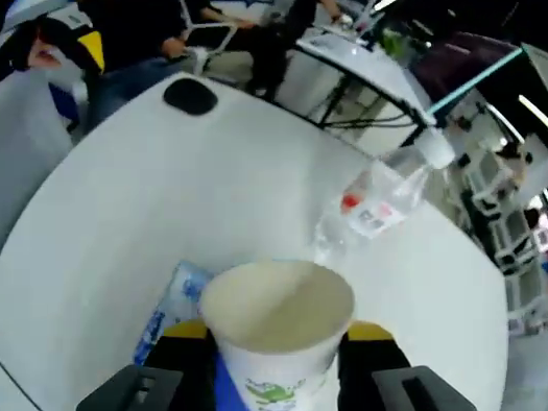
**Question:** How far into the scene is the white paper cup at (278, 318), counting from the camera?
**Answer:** 7.7 cm

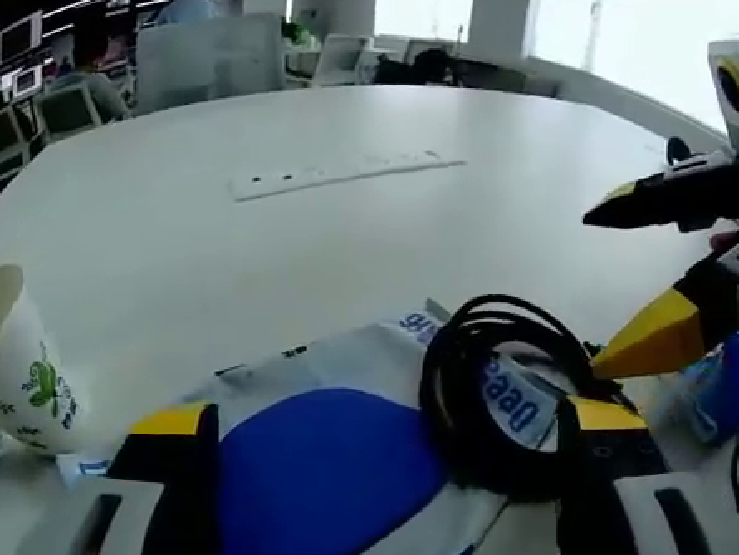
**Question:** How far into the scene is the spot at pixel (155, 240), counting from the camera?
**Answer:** 26.0 cm

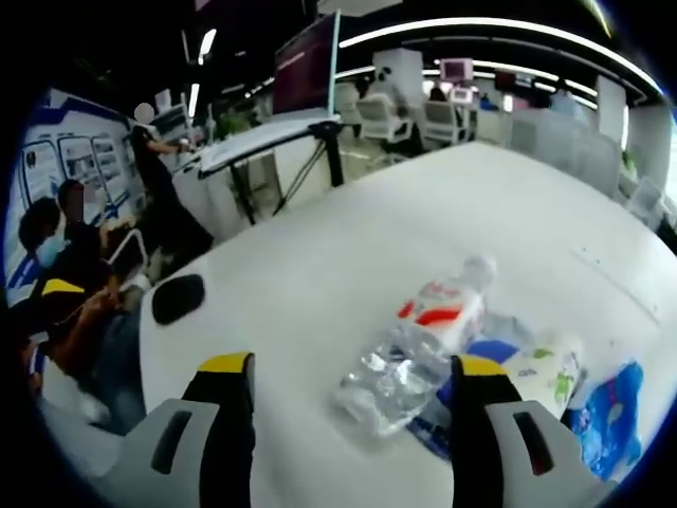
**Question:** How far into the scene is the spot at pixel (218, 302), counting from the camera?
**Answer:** 24.6 cm

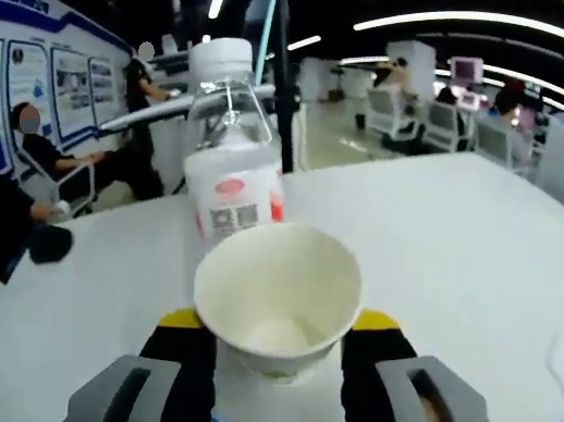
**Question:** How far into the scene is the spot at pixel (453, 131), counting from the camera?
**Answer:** 178.7 cm

